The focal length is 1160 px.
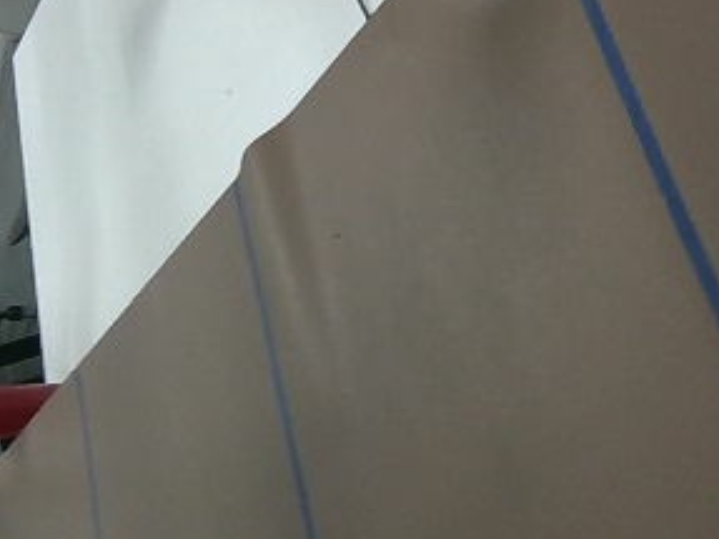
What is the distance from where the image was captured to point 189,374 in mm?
1010

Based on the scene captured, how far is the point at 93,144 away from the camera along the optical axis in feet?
4.96

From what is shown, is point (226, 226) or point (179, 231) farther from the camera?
point (179, 231)

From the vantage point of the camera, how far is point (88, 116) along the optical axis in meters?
1.53

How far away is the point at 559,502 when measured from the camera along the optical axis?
0.62 m

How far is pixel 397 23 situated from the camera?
0.75 m

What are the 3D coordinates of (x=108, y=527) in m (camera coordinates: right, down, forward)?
(-0.244, 0.249, 1.157)

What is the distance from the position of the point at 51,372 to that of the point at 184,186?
475mm

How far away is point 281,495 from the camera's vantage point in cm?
87.2

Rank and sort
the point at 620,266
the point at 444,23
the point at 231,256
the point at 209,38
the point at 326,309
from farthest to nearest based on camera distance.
the point at 209,38, the point at 231,256, the point at 326,309, the point at 444,23, the point at 620,266

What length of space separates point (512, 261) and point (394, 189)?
0.12m

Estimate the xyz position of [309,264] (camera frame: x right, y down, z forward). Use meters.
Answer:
(-0.036, -0.004, 0.840)

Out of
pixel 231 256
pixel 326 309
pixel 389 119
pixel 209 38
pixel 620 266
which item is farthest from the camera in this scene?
pixel 209 38

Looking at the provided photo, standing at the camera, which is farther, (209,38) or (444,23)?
(209,38)

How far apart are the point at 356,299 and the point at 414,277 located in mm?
68

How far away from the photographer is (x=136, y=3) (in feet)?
4.61

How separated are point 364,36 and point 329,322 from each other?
0.20 metres

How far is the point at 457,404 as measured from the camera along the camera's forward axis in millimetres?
696

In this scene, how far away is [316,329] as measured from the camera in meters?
0.83

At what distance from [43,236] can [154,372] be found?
67.4cm

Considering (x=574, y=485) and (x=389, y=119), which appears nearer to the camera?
(x=574, y=485)

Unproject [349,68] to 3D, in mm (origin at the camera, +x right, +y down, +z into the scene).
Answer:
(-7, -140, 800)

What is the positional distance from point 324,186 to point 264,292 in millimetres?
117
